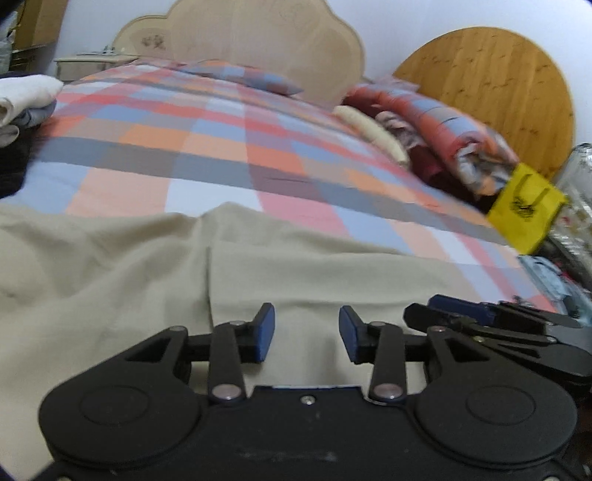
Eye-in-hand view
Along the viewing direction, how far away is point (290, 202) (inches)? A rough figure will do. 13 inches.
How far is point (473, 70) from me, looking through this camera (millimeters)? 1064 millimeters.
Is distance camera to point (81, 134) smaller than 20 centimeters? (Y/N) N.
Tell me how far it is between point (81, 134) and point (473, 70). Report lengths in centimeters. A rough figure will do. 167 centimeters.
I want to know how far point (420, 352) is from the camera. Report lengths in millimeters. 87 millimeters.
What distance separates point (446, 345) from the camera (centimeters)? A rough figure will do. 8 centimeters.
